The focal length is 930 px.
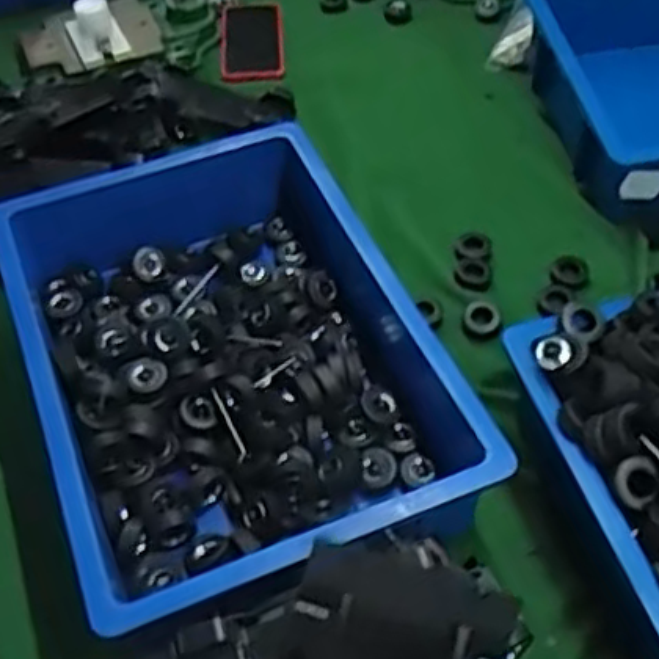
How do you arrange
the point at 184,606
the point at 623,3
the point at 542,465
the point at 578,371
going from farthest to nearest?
the point at 623,3, the point at 542,465, the point at 578,371, the point at 184,606

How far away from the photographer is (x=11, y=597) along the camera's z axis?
1074mm

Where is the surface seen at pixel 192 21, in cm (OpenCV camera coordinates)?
(-19.5, -43.8, 131.5)

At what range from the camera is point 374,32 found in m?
1.35

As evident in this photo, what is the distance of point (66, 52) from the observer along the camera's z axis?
4.103 ft

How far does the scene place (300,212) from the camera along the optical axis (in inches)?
39.56

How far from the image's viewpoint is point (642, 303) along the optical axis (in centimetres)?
76.7

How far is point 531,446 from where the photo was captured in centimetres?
83.0

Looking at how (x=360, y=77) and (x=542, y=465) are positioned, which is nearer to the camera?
(x=542, y=465)

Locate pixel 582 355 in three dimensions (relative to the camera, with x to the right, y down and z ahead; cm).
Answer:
(19.7, 2.0, 72.4)

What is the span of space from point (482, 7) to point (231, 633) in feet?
3.58

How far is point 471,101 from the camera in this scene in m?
1.23

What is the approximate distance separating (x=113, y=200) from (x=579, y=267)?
48.7cm

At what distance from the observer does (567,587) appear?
0.75 m

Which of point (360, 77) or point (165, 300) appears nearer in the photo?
point (165, 300)

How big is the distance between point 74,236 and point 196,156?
5.82 inches

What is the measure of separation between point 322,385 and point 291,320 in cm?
8.7

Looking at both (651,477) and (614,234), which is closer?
(651,477)

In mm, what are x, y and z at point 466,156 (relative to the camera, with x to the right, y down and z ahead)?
(169, -214, 1139)

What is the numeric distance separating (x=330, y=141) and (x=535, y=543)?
579 millimetres

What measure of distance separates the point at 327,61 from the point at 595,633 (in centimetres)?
86.2

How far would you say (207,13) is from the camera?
4.332 ft

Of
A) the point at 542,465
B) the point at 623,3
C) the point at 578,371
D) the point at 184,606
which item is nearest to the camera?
the point at 184,606
